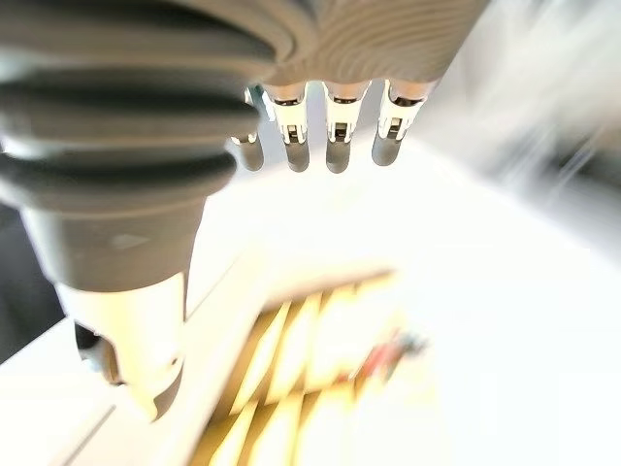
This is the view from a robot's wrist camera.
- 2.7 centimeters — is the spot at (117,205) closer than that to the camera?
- No.
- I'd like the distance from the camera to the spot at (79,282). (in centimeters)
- 7.1 centimeters.
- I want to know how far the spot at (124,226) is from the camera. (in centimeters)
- 6.4 centimeters.
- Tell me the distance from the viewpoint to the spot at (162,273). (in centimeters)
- 7.6 centimeters.
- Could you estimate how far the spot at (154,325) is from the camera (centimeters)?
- 8.3 centimeters.
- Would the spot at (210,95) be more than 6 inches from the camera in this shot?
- No.
